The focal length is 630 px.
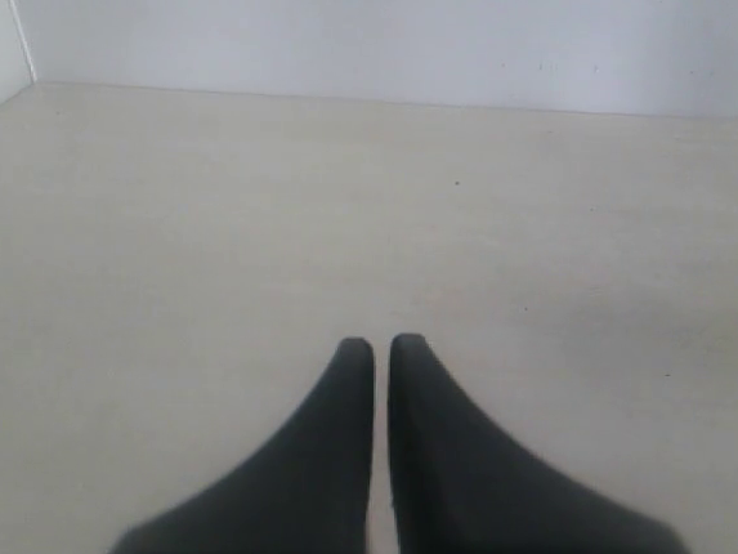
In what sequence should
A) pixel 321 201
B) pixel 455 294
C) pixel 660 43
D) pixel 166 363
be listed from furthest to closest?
1. pixel 660 43
2. pixel 321 201
3. pixel 455 294
4. pixel 166 363

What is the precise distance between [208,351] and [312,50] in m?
0.37

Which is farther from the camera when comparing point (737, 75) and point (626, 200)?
point (737, 75)

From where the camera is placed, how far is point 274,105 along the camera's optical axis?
63.9 centimetres

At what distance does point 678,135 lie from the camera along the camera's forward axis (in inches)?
23.88

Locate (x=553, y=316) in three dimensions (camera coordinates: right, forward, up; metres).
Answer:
(0.114, 0.393, -0.024)

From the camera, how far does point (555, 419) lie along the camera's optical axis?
0.33m

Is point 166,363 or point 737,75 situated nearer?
point 166,363

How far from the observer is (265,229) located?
1.506ft

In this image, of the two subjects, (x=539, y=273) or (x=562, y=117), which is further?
(x=562, y=117)

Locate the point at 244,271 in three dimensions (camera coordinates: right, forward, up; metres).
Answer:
(-0.082, 0.420, 0.004)

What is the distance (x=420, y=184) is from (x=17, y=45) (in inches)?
17.06

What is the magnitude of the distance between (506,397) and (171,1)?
0.49m

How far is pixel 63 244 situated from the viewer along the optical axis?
0.44 meters

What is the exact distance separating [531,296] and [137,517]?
0.837ft

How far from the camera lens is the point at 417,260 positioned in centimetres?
43.5

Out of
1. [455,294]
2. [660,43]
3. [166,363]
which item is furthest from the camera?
[660,43]

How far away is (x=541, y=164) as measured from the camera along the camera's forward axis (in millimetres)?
552

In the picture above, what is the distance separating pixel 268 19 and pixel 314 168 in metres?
0.17

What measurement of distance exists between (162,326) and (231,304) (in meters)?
0.04

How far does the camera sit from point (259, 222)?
468 millimetres

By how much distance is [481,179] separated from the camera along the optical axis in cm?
52.8

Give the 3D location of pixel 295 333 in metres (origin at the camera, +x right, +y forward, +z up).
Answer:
(-0.043, 0.375, -0.033)
